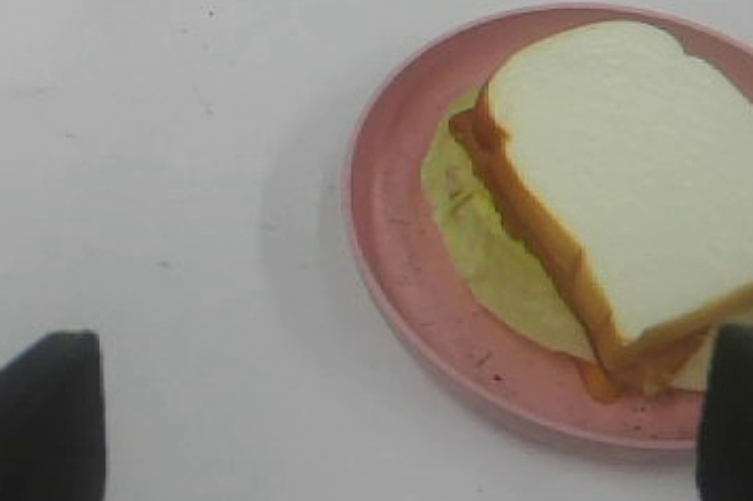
Question: From the tips of the fingers, how far is it to the pink plate located at column 405, row 233 in metres?
Answer: Around 0.293 metres.

Question: Figure out whether the sandwich located at column 658, row 195 lies left or right of the hand.
Answer: Right.

